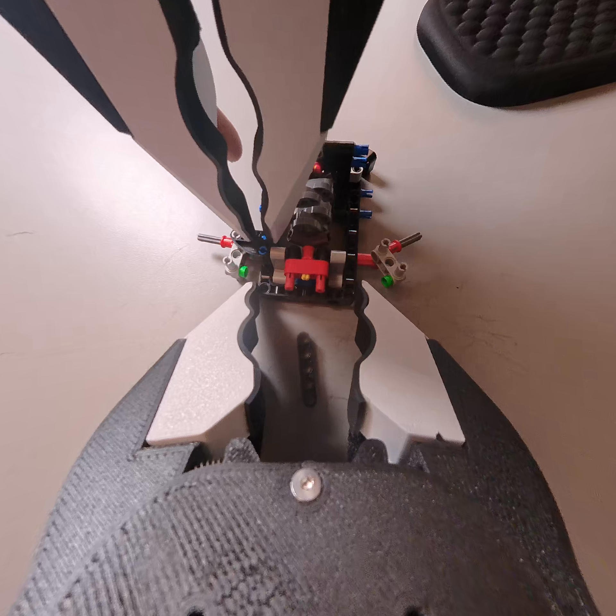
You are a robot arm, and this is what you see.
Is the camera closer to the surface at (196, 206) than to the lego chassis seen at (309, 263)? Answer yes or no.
no
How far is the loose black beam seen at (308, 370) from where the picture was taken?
approx. 5.6 inches
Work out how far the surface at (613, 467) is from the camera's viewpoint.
approx. 5.3 inches
